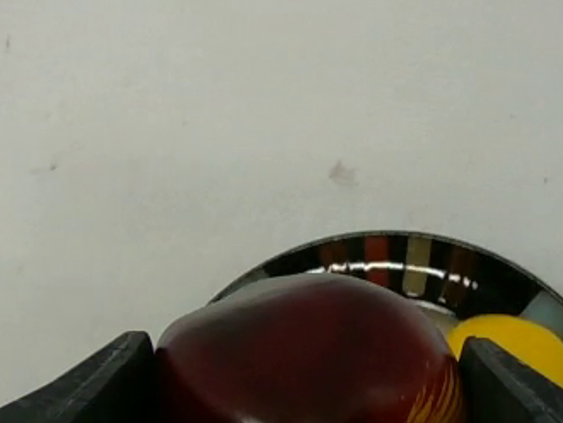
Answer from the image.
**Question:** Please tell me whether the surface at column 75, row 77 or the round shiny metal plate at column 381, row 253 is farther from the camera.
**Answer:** the surface at column 75, row 77

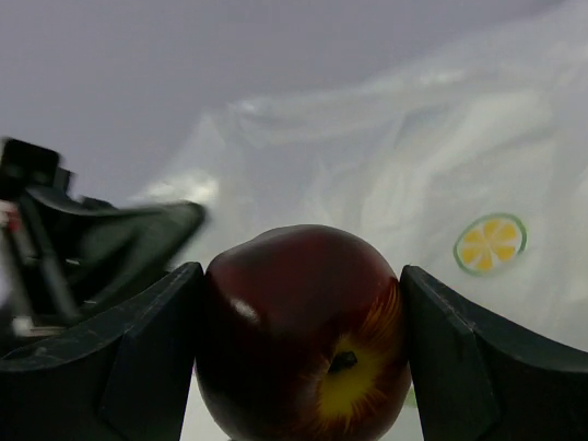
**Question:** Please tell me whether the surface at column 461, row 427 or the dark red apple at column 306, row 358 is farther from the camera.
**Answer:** the dark red apple at column 306, row 358

